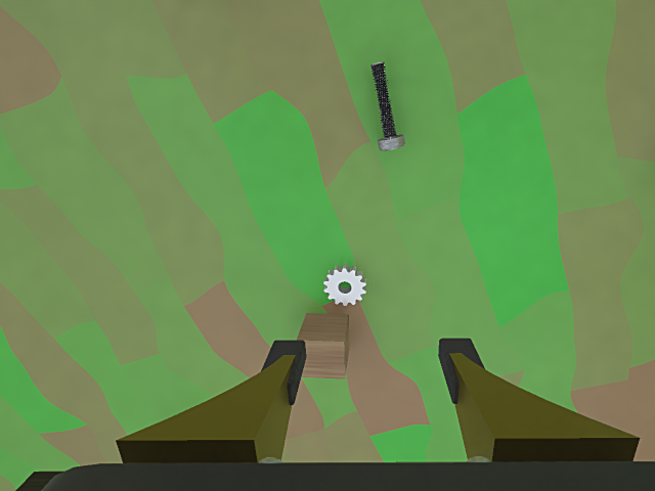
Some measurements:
- What's the depth to the gear at column 345, row 276? (Unit: metres) Reply in plain English.
- Looks like 0.234 m.
- Farther one, the spot at pixel column 121, row 433 or the cube at column 325, row 345? Reply in plain English.
- My answer is the spot at pixel column 121, row 433.
- How far does the camera sit from the bolt at column 387, row 115? (Unit: metres) Reply in plain English.
- Close to 0.189 m.
- Which has the lower depth value, the spot at pixel column 480, row 32 or the spot at pixel column 386, row 437? Reply in plain English.
- The spot at pixel column 480, row 32 is closer to the camera.
